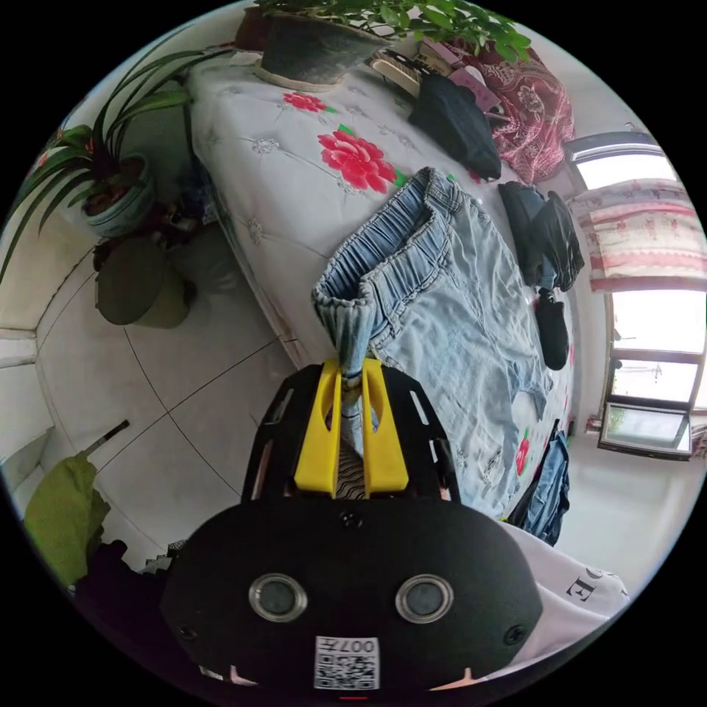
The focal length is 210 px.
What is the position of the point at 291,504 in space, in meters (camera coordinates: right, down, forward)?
(-0.018, 0.041, 0.049)

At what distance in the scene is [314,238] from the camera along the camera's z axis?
0.612 ft

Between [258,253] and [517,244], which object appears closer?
[258,253]

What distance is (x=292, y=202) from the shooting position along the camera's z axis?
0.171m

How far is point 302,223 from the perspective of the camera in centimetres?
18.0

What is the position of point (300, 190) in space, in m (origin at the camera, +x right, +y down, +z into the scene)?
(-0.058, -0.177, 0.171)

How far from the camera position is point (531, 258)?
0.406m

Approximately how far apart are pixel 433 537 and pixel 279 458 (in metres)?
0.056

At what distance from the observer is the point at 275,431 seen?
0.250 feet

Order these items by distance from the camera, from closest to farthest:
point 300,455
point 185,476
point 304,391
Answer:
point 300,455, point 304,391, point 185,476

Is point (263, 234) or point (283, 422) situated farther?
point (263, 234)

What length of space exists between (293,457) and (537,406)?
0.852m

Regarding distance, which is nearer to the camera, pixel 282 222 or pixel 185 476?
pixel 282 222

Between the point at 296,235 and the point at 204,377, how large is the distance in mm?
841

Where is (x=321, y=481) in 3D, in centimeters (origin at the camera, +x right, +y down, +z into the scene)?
(-1.1, 4.0, 6.1)

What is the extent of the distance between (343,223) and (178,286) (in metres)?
0.713

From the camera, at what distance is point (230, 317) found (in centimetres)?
81.1

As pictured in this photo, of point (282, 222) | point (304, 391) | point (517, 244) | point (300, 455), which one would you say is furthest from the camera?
point (517, 244)

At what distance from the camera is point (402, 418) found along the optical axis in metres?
0.085

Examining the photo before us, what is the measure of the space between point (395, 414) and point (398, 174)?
341 mm

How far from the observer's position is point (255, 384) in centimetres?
86.6

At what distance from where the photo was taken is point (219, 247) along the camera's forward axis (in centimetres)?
76.3

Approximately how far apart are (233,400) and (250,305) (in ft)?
1.413
